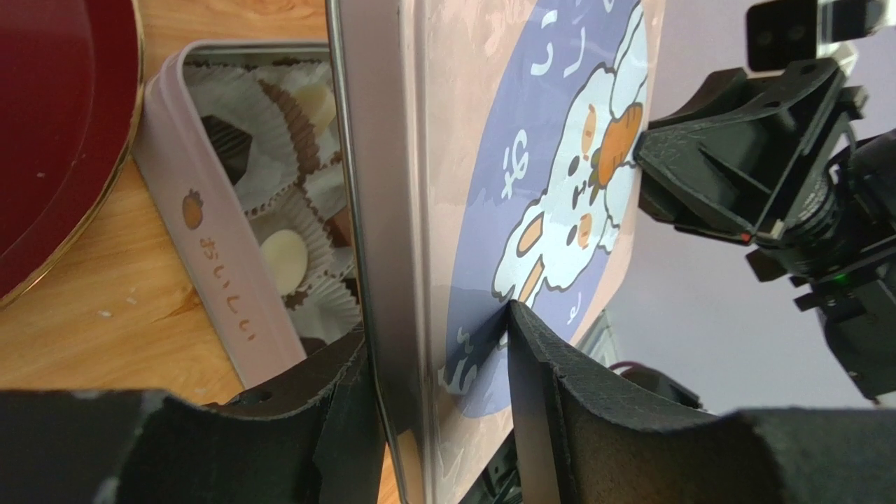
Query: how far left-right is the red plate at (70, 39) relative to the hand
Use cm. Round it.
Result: Left by 16cm
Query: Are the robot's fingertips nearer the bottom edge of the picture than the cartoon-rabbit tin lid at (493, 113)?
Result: Yes
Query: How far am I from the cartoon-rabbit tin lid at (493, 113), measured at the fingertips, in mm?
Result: 69mm
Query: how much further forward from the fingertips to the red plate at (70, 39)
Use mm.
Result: 110mm
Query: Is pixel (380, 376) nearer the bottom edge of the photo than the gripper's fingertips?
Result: Yes
